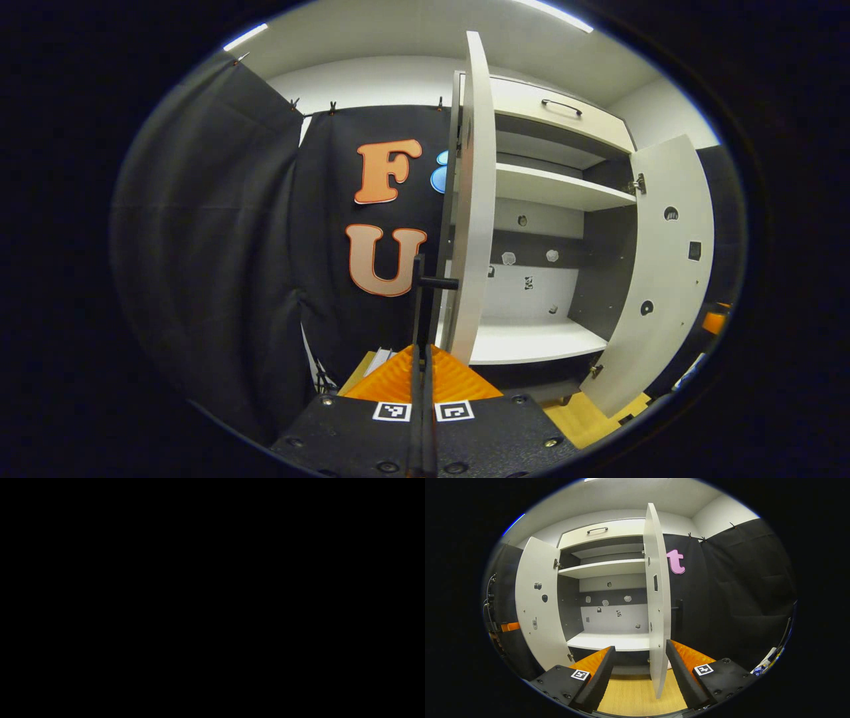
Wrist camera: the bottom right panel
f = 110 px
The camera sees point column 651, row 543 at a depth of 24 cm.
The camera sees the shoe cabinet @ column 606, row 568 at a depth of 49 cm.
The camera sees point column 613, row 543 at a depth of 48 cm.
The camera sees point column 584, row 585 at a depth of 70 cm.
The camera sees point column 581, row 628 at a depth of 68 cm.
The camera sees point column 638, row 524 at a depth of 40 cm.
